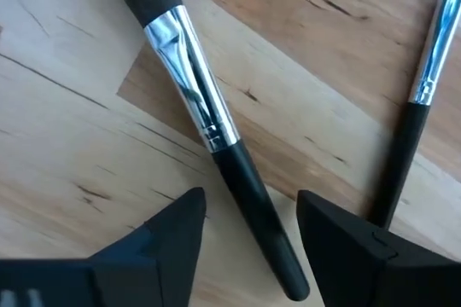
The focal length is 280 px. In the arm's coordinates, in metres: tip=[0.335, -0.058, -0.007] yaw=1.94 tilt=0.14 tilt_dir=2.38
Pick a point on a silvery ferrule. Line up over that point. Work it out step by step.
Silvery ferrule: at (194, 78)
Spot straight below the gripper: (254, 204)
Gap right in the picture ~ -0.021 m
Gap up in the picture ~ 0.048 m
Picture right, in the arm's axes = (cos(yaw), sin(yaw)) = (cos(1.94), sin(1.94)) = (-0.361, 0.933)
Picture up, in the arm's axes = (-sin(yaw), cos(yaw)) = (-0.933, -0.361)
Move = gap right * picture right + gap up * picture up = -0.021 * (-0.361, 0.933) + 0.048 * (-0.933, -0.361) = (-0.037, -0.037) m
New position = tip + move = (0.335, -0.058) + (-0.037, -0.037) = (0.298, -0.095) m
Length of the move = sqrt((-0.037)**2 + (-0.037)**2) = 0.052 m
Lined up before the move (within 0.02 m)? 0.052 >= 0.02, so no
